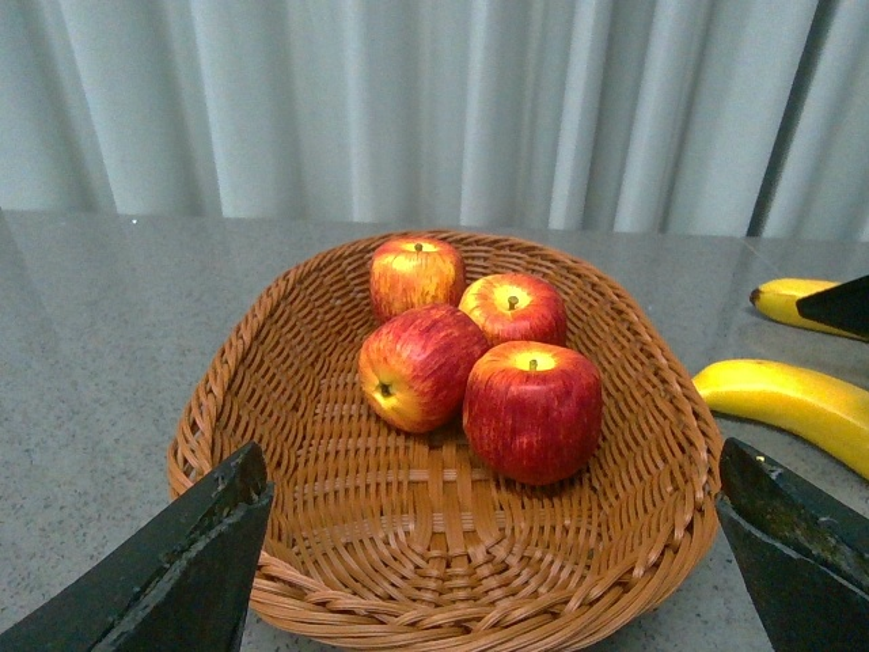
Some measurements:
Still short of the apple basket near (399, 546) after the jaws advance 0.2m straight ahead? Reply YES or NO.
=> NO
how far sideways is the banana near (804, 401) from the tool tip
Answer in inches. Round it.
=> right 8in
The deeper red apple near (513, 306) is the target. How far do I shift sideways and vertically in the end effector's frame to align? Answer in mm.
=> right 40mm / down 81mm
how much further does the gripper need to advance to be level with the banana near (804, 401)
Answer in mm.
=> 179mm
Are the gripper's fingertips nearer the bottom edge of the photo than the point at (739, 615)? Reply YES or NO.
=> NO
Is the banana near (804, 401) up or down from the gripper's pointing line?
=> down
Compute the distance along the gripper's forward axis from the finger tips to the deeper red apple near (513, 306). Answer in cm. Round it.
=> 22cm
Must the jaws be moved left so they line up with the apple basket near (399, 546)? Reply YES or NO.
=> YES
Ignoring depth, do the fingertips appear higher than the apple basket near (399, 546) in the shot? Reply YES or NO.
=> YES
